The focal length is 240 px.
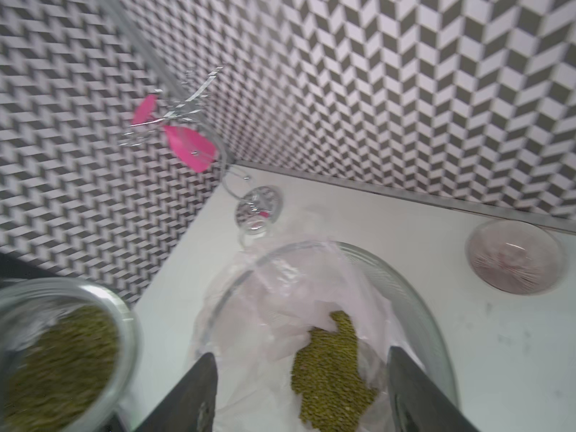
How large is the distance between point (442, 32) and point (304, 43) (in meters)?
0.19

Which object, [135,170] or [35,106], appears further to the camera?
[135,170]

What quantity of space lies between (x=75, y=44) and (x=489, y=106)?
2.585 feet

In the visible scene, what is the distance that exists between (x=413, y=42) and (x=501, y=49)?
9.3 cm

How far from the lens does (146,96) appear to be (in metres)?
0.66

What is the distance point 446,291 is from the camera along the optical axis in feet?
1.39

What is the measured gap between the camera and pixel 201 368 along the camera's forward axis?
3.25 inches

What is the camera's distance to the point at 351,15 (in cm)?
33.0

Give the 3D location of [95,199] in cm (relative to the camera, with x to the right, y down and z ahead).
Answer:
(-50.1, -3.9, 61.8)

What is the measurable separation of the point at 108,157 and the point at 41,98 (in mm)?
156

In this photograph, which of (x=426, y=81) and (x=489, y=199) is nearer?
(x=426, y=81)

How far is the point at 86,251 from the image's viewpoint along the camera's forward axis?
62.1 centimetres

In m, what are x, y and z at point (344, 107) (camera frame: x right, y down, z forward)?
(0.104, -0.186, 0.455)

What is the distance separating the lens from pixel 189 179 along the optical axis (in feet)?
2.69

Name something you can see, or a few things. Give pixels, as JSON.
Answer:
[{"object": "beans", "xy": [331, 374]}]

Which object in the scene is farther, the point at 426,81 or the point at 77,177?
the point at 77,177

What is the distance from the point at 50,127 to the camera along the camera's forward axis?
0.52 meters

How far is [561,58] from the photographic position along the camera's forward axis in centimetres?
26.5
